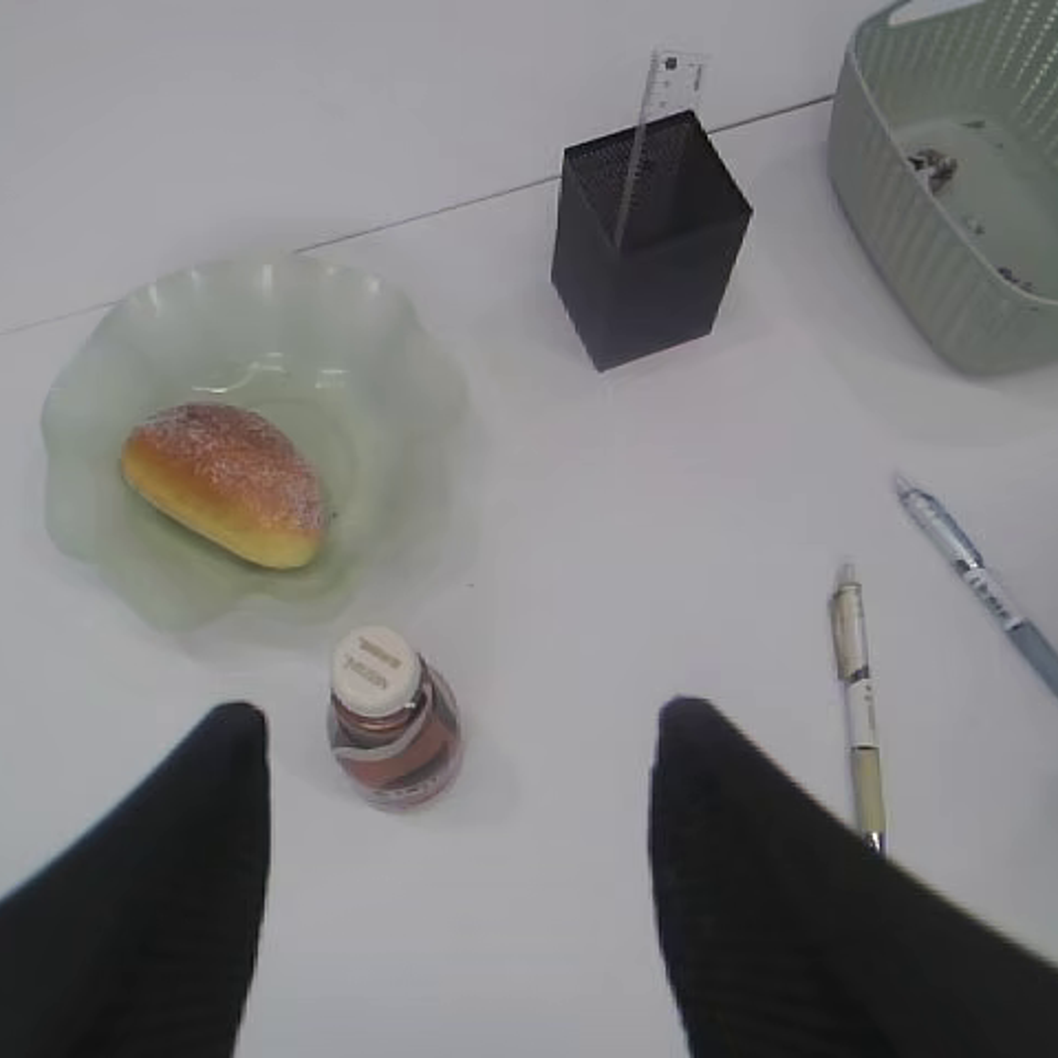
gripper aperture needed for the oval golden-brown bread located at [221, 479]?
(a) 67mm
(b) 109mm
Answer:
a
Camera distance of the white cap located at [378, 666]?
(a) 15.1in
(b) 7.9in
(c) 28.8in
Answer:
a
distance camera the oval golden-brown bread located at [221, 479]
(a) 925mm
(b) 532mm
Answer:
b
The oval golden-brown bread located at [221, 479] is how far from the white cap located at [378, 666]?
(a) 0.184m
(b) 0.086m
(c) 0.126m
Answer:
a
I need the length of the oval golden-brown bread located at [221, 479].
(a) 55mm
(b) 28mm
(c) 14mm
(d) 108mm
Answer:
d
